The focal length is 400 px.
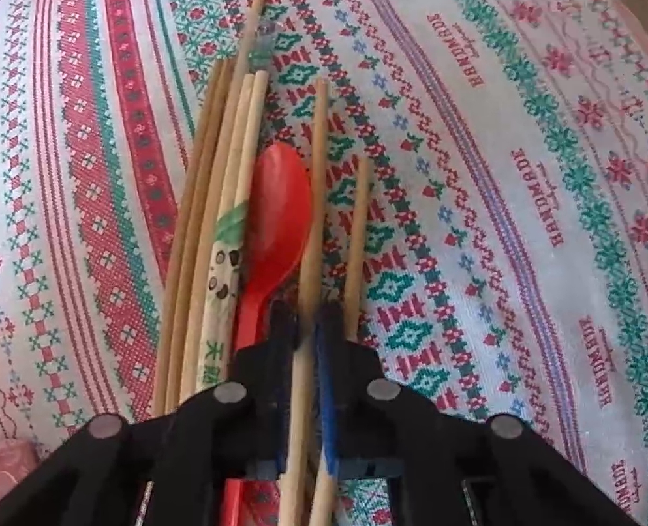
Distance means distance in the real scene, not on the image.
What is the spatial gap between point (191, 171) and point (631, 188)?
0.184 meters

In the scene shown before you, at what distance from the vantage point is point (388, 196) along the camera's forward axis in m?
0.139

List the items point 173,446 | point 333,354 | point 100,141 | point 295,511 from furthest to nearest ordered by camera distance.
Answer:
point 100,141 > point 295,511 > point 333,354 > point 173,446

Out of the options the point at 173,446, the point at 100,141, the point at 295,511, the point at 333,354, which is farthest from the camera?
the point at 100,141

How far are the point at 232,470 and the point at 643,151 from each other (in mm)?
201

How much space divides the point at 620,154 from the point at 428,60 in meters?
0.098

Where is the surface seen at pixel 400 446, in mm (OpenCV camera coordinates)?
(14, 34, 68)

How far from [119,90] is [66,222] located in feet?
0.201

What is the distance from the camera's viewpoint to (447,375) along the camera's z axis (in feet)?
0.433

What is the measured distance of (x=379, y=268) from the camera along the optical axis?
13.7 centimetres

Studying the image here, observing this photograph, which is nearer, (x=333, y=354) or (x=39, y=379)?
(x=333, y=354)

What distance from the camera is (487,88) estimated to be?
0.143m

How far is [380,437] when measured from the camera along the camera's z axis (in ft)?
0.249

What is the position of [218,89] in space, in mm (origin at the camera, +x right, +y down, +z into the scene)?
(-41, -66, 141)

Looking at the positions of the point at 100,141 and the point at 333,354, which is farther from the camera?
the point at 100,141

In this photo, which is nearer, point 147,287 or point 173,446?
point 173,446

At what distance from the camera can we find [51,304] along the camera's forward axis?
0.135m

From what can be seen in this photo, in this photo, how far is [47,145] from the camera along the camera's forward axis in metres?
0.142

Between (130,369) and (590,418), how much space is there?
0.588 ft

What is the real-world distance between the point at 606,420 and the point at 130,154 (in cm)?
22.3

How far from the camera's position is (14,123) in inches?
5.65

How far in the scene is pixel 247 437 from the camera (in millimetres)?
75

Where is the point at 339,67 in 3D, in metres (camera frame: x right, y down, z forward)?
(0.007, -0.077, 0.146)
